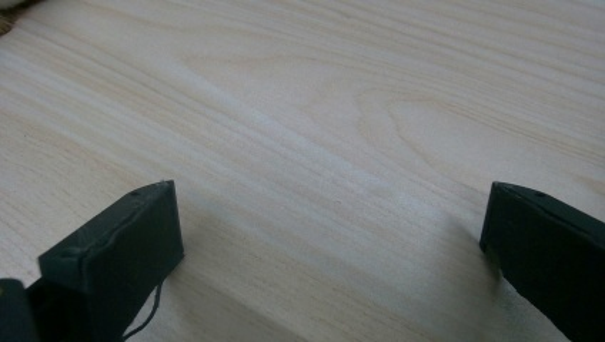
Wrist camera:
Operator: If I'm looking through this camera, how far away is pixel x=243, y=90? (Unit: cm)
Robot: That's 12.5 cm.
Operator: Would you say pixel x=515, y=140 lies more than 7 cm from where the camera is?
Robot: Yep.
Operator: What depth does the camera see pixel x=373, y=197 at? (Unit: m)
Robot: I'd estimate 0.104 m.
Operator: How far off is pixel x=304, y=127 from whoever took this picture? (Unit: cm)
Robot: It's roughly 11.7 cm from the lens.
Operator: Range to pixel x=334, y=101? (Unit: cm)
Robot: I'd estimate 12.2 cm.
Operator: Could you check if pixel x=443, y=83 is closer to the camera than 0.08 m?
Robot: Nope.
